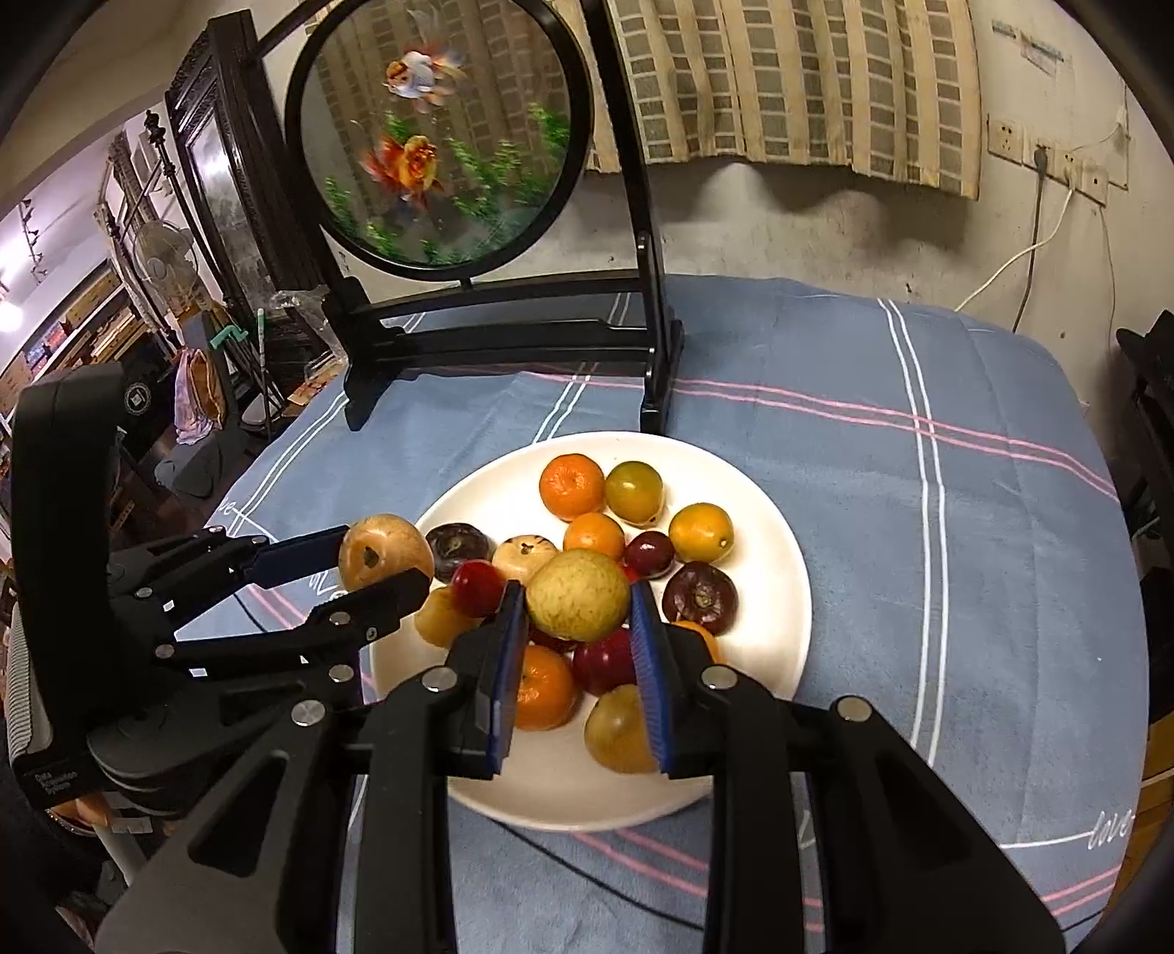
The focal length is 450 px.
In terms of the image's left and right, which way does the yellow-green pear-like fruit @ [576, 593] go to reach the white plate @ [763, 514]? right
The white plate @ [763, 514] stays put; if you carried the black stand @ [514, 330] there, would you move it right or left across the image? right
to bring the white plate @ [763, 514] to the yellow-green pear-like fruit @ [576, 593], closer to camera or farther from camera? closer
